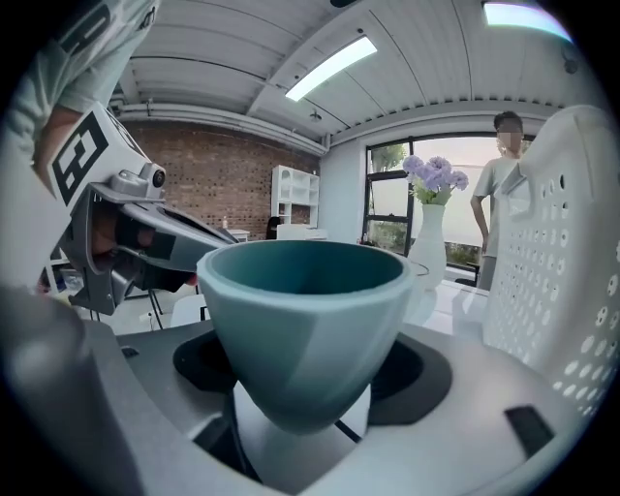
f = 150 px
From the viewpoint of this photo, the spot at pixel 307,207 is 331 centimetres away.
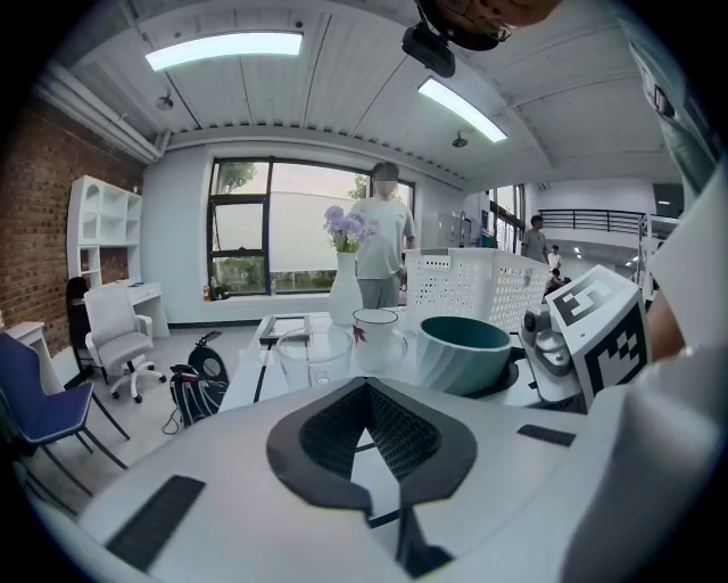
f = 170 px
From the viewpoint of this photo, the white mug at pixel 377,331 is 26 centimetres away.
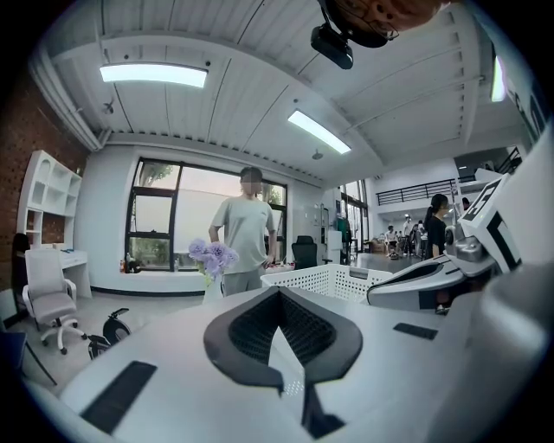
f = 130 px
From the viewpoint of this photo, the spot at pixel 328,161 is 282 centimetres away.
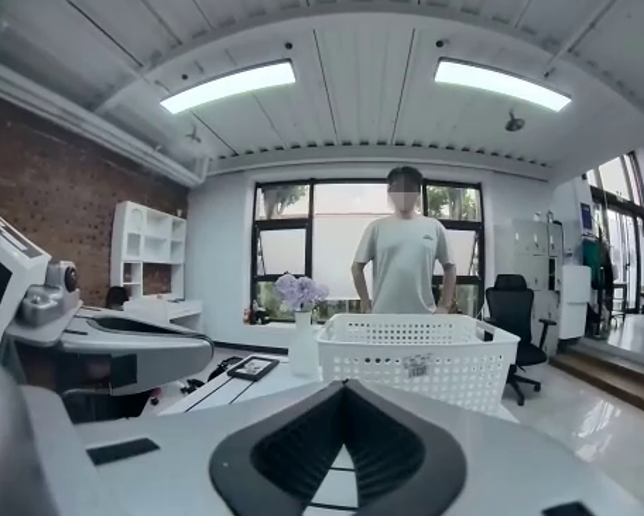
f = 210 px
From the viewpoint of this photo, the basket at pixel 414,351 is 29 centimetres away.
